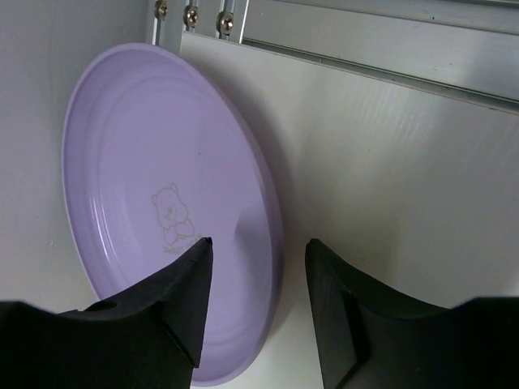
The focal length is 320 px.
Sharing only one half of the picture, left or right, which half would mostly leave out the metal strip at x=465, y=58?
Left

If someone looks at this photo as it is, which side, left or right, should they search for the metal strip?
Right

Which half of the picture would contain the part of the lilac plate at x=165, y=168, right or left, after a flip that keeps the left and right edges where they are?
Left

